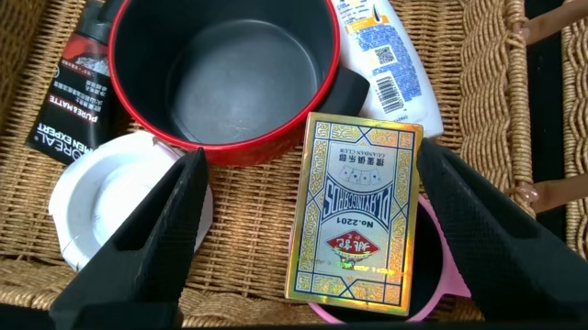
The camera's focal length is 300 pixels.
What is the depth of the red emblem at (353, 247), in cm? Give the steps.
True span ≈ 1.5 cm
Edges: (344, 233), (361, 258)
Apparent span = √((361 − 344)² + (258 − 233)²) = 30 px
Depth = focal length × true span ÷ apparent span = 300 × 1.5 ÷ 30 = 15.0 cm
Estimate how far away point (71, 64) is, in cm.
22.2
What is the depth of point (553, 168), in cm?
23.8
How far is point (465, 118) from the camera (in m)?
0.23
